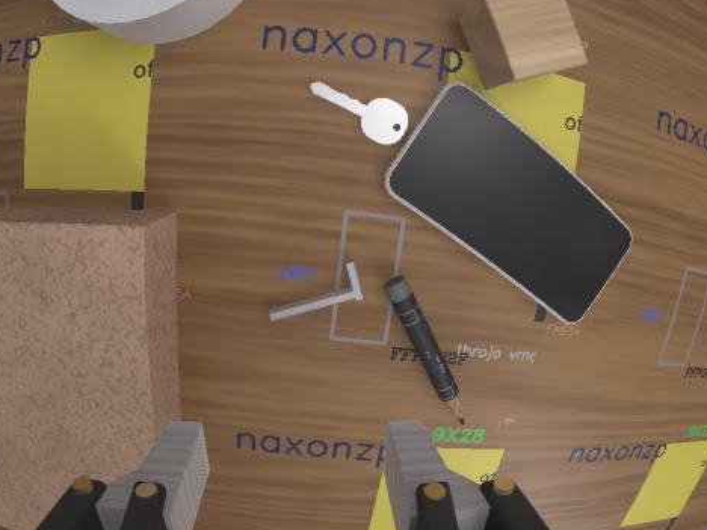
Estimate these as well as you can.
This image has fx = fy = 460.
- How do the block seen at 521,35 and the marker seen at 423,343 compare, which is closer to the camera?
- the block
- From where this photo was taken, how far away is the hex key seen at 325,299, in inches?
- ~9.7 in
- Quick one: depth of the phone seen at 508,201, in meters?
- ~0.238 m
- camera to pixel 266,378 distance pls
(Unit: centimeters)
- ~26.3 cm
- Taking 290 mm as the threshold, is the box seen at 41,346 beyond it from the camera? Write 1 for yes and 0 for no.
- 0
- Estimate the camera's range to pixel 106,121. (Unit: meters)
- ~0.220 m
